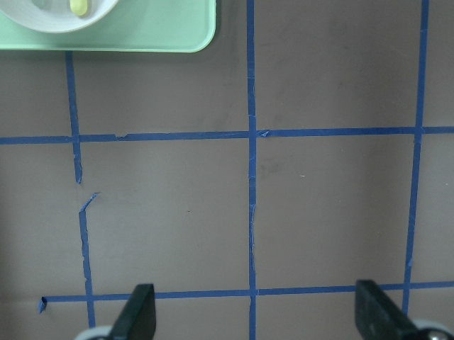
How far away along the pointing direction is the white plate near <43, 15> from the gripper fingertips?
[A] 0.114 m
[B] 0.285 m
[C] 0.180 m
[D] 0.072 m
B
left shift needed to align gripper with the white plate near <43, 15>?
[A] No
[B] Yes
B
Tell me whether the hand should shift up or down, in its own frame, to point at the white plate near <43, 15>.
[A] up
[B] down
A
